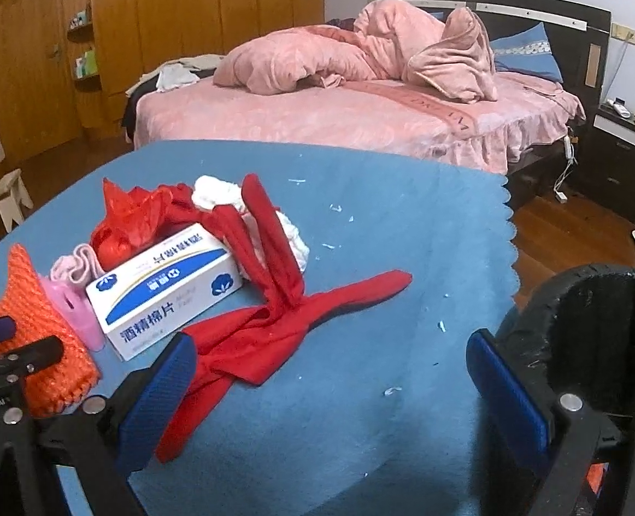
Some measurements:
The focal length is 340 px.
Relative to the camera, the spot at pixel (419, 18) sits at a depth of 100 cm.
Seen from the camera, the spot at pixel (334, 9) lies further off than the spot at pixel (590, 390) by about 255 cm.
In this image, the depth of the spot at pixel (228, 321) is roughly 18 cm.
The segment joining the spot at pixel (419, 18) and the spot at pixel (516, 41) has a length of 89 cm.
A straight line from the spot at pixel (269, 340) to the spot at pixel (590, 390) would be 29 cm long.
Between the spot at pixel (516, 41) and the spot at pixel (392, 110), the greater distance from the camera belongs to the spot at pixel (516, 41).
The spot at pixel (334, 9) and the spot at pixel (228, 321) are 367 cm apart.
